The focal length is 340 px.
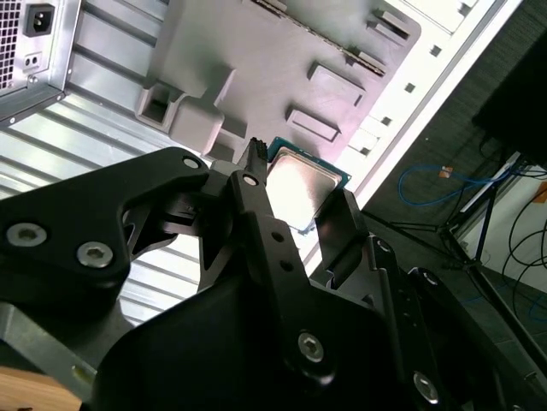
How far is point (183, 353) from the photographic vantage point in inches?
2.38

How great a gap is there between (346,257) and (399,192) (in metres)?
1.355

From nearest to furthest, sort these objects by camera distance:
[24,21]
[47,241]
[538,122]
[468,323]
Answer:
[47,241] < [468,323] < [24,21] < [538,122]

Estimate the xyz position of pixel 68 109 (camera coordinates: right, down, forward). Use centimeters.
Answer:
(-21.6, -9.9, 35.6)

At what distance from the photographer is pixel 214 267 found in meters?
0.106

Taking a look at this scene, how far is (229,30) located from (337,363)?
316 millimetres

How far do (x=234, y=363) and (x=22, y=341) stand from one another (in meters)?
0.042

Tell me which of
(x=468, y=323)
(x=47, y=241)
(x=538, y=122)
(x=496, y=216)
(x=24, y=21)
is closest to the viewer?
(x=47, y=241)

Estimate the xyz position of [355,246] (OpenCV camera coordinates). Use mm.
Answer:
(33, 17, 134)

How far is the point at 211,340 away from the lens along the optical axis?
0.214 feet

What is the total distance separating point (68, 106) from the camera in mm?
355

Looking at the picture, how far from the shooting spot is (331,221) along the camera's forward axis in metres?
0.159

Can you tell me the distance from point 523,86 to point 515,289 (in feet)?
3.031

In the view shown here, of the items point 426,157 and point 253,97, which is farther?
point 426,157

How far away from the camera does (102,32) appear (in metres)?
0.318

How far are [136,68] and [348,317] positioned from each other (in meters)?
0.336

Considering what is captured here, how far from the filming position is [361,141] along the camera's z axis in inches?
14.92

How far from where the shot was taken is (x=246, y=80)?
33.6 cm

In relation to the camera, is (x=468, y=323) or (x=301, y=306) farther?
(x=468, y=323)

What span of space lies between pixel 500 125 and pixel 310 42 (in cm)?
111.8

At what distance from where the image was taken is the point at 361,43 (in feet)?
1.047

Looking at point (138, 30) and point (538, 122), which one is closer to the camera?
point (138, 30)

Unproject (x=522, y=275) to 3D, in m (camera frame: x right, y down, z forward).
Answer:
(1.090, 0.315, 1.459)
